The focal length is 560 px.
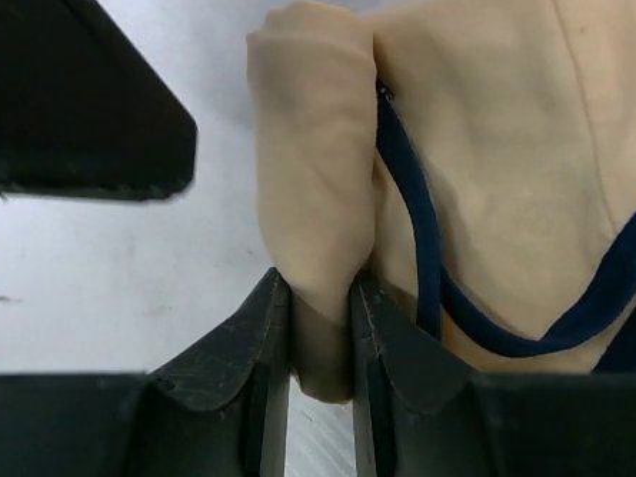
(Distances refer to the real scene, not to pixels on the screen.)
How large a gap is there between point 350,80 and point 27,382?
0.350ft

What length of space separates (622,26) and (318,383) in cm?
9.9

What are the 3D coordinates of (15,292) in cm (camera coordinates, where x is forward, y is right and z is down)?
(27.9, -14.9, 2.6)

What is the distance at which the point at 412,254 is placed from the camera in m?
0.135

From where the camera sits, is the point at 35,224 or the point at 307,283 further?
the point at 35,224

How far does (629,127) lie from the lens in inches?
4.20

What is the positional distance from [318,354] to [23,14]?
0.290 feet

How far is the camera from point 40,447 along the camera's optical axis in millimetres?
32

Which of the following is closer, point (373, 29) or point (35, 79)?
point (35, 79)

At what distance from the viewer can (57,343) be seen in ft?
0.824

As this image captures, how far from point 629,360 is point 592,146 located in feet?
0.139

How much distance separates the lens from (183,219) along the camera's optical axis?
200 millimetres

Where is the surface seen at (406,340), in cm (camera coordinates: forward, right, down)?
(9.4, 1.5, 1.7)

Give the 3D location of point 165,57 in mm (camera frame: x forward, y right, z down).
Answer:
(209, -58, -69)

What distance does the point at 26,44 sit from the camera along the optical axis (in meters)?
0.072

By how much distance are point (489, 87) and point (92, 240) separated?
0.580ft

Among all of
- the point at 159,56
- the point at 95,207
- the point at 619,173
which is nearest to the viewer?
the point at 619,173

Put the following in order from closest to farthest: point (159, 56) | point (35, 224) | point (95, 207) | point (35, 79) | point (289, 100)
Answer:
point (35, 79), point (289, 100), point (159, 56), point (95, 207), point (35, 224)

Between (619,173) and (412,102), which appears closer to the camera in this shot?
(619,173)

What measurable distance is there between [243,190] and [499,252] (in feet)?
0.290

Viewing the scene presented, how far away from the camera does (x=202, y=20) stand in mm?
197

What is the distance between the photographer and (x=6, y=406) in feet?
0.109

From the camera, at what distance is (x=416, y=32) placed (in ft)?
0.447
